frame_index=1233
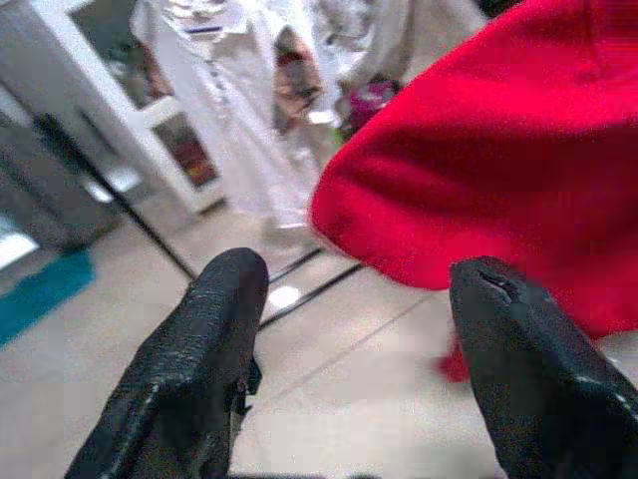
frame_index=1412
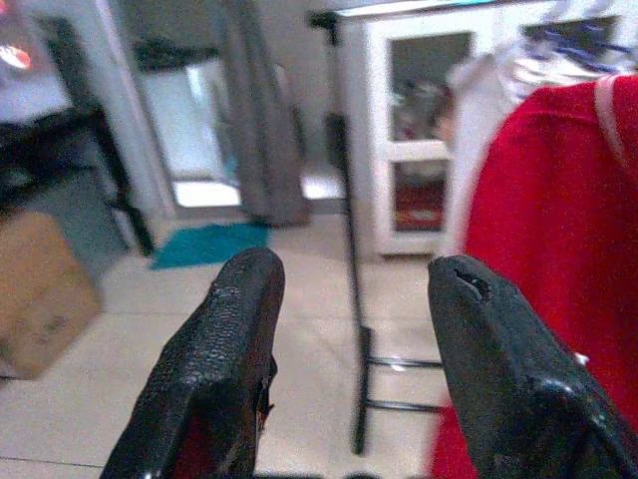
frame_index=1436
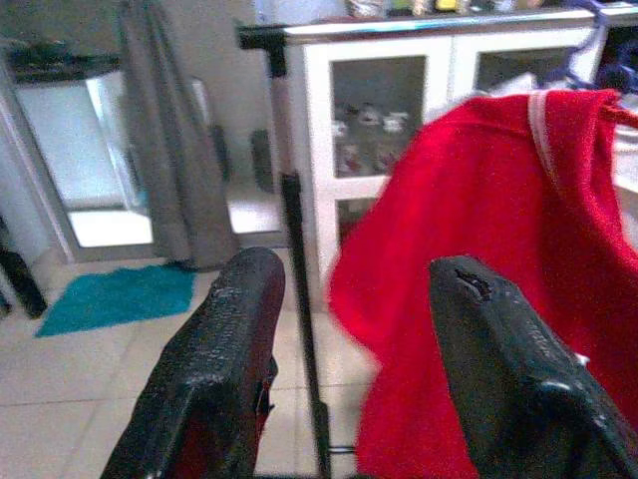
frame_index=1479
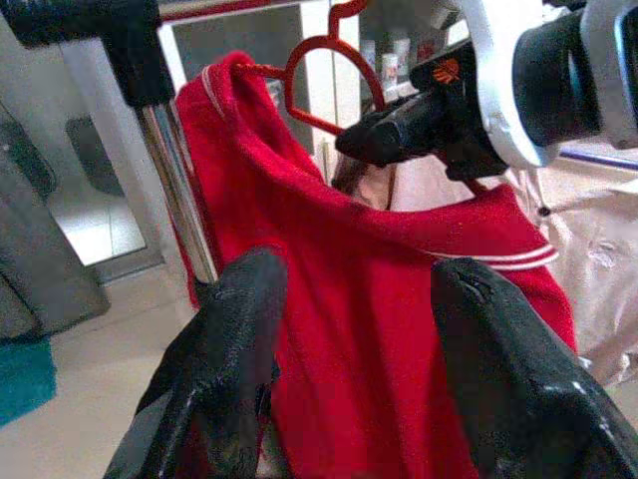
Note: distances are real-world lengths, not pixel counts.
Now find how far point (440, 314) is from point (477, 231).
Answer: 4.7 in
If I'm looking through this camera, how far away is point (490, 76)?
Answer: 5.9 in
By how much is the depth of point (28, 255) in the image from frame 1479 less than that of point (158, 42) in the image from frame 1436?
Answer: 5.7 in
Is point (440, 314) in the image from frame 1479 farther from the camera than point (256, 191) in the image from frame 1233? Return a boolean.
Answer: false
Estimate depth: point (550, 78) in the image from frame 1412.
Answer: 24.3 in
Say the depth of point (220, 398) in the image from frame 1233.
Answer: 2.6 in
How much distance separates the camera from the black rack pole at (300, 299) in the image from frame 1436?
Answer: 23.6 in
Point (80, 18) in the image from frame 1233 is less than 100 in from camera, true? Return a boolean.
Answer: true
